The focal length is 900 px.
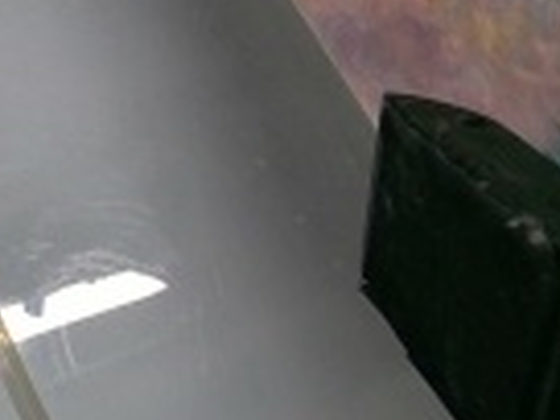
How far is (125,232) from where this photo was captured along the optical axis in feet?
0.476

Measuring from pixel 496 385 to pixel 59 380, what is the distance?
0.216ft

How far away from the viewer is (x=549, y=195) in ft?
0.287

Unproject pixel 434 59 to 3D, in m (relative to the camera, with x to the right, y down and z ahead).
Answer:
(0.023, -0.023, 0.146)

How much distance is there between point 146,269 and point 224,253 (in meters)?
0.017

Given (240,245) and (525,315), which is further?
(240,245)

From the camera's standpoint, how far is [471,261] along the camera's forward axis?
0.295 feet

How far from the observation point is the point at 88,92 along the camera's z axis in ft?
0.491

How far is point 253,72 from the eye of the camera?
0.178 metres

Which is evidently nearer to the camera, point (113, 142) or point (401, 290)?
point (401, 290)

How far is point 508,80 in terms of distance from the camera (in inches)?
6.29

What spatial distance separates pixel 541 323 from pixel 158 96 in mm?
94

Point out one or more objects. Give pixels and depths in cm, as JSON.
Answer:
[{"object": "sheet", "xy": [113, 84], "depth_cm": 15.3}]

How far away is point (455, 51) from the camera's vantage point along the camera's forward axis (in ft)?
0.509

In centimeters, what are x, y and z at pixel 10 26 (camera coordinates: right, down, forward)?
(-4.5, -3.1, 14.3)

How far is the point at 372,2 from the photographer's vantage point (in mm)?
148

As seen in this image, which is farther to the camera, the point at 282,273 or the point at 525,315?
the point at 282,273
